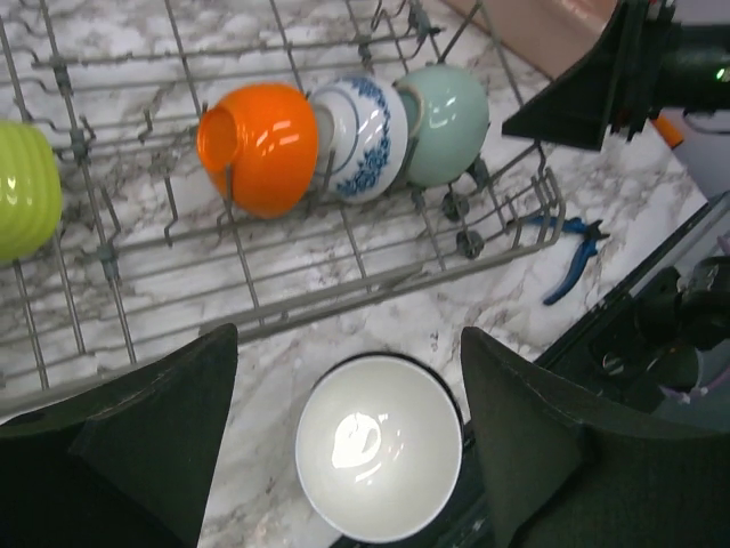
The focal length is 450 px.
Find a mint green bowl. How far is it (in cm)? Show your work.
Position in the image: (445, 99)
Endpoints: (437, 64), (452, 180)
Span in the image = sqrt((452 - 437)^2 + (180 - 64)^2) = 117 px
Physical span: about 10.9 cm
Distance from the camera = focal length * physical span / span in the image = 450 * 10.9 / 117 = 41.9 cm
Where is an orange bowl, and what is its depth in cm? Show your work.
Position in the image: (259, 131)
Endpoints: (232, 93), (295, 204)
Span in the image = sqrt((295 - 232)^2 + (204 - 93)^2) = 128 px
Physical span: about 10.1 cm
Distance from the camera = focal length * physical span / span in the image = 450 * 10.1 / 128 = 35.5 cm
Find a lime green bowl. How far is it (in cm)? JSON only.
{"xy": [31, 200], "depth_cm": 31.1}
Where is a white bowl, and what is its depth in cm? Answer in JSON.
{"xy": [379, 433], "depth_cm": 33.3}
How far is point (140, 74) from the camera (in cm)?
46.3
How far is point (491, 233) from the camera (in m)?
0.547
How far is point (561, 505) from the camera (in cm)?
7.2
